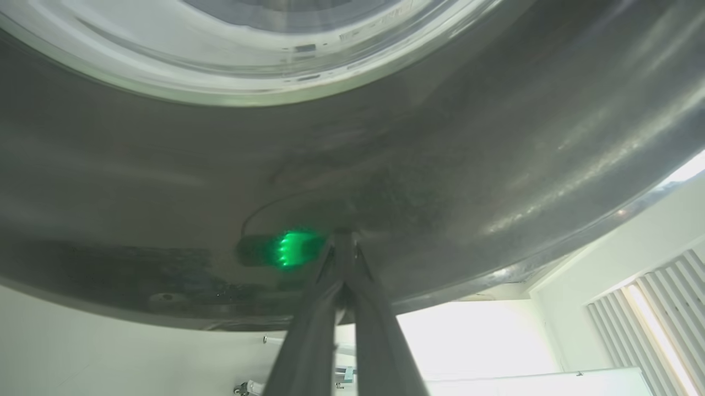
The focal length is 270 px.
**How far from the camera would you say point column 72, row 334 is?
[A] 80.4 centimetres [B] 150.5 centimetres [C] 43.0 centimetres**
C

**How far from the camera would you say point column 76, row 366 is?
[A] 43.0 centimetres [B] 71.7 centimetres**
A

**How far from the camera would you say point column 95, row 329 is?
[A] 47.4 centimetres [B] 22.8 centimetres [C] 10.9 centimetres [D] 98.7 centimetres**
A

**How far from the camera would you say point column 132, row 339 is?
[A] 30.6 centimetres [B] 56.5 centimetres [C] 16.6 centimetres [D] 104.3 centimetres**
B

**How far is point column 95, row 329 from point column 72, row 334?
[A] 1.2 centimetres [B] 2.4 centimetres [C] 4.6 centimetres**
C

